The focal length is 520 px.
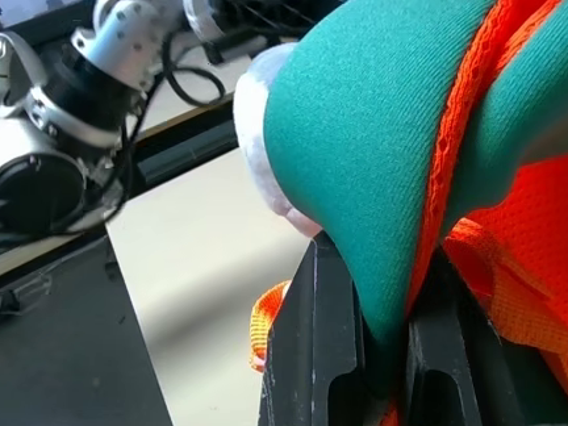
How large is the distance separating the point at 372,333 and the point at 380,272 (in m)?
0.011

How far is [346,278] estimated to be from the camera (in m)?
0.095

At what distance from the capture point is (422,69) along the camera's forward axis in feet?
0.263

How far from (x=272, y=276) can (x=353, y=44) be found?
0.398 meters

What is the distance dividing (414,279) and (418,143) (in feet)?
0.073

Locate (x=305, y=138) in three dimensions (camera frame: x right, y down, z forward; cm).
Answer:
(0.4, -1.4, 9.6)

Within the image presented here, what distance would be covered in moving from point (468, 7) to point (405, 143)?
0.025 metres

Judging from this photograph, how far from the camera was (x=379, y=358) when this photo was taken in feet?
0.287

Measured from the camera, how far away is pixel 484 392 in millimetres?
72

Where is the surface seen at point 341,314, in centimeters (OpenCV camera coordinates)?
(1.0, 1.7, 8.6)

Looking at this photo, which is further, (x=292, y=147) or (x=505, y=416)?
(x=292, y=147)

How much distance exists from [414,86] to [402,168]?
0.044 ft

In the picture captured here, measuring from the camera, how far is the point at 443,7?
3.29 inches

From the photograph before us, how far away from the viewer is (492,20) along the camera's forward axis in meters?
0.077

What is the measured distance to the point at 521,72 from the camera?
0.074 meters

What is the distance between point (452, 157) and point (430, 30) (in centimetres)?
2.2

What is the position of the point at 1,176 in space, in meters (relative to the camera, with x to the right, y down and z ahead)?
(-0.223, -0.029, 0.430)

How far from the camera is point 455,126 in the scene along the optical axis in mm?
77

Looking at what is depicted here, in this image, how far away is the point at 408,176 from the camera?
8.0 centimetres

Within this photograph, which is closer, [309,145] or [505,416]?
[505,416]
